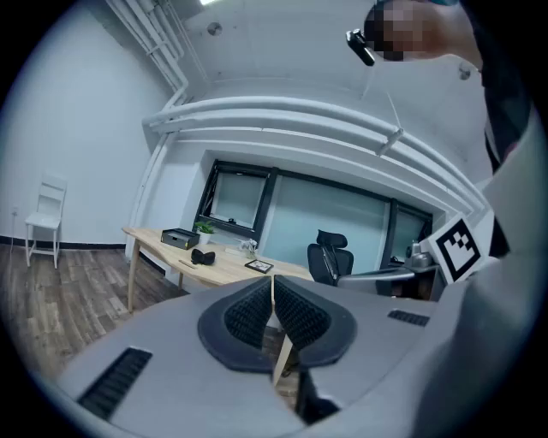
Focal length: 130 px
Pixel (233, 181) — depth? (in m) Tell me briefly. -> The camera's distance to pixel (233, 181) comes out to 1.83 metres.
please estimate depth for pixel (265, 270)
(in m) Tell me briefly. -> Along the camera's viewing axis, pixel (265, 270) is 0.79 metres out.
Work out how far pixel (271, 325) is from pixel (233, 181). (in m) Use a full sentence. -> The actual distance between pixel (271, 325) and pixel (233, 181) is close to 1.90 metres.
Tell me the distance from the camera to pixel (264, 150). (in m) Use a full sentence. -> As far as I can tell, pixel (264, 150) is 1.38 metres from the camera.
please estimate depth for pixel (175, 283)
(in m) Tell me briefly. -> The distance between the lens and pixel (175, 283) is 1.34 metres.
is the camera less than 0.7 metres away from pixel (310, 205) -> no
